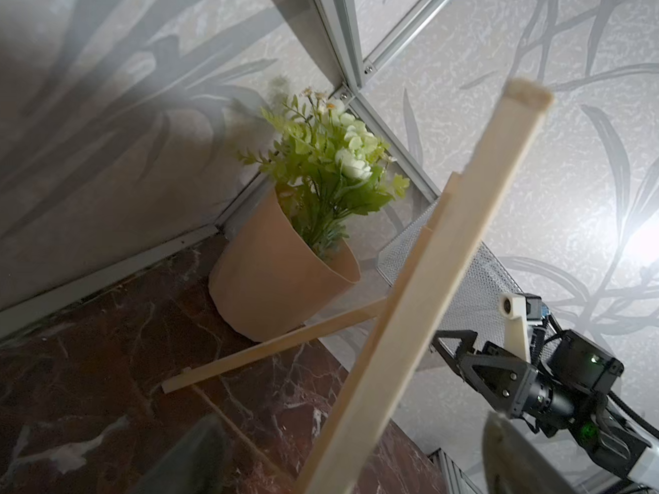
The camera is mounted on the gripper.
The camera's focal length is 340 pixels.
**Question:** Should you shift left or right to be lined up with the potted plant at pixel (287, 265)? Answer in a sentence.
**Answer:** Relative to my fingers, the potted plant at pixel (287, 265) is on my left.

**Question:** Need to align with the easel at pixel (400, 346): what's my horizontal and vertical correction? Answer in a sentence.
**Answer:** Getting the TCP in line with the easel at pixel (400, 346) takes 0.9cm to the right and 4.2cm up.

**Question:** How far should I advance the hand so its fingertips are level with the potted plant at pixel (287, 265)? Answer in a sentence.
**Answer:** The remaining forward travel before the fingers are even with the potted plant at pixel (287, 265) is 33.4cm.

